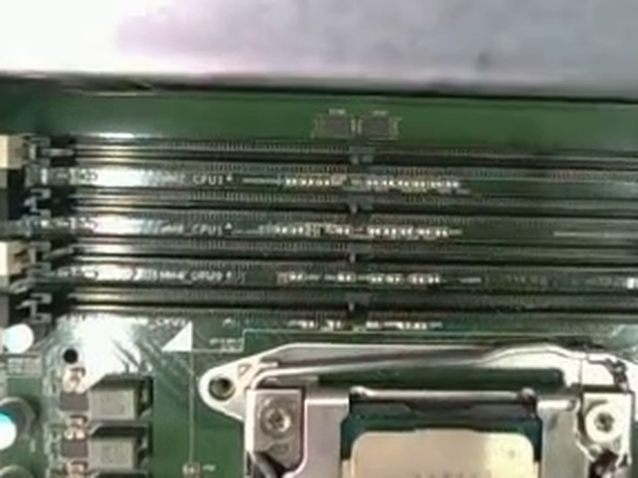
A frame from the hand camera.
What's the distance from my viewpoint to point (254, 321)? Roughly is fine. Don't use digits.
nineteen centimetres
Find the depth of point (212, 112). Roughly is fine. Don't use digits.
nineteen centimetres
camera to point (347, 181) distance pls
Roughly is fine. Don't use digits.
nineteen centimetres
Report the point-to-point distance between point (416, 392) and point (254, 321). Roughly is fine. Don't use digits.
four centimetres
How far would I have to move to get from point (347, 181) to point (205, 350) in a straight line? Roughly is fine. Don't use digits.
five centimetres
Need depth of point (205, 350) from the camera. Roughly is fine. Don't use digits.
nineteen centimetres
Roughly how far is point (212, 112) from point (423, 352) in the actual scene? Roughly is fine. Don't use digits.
seven centimetres
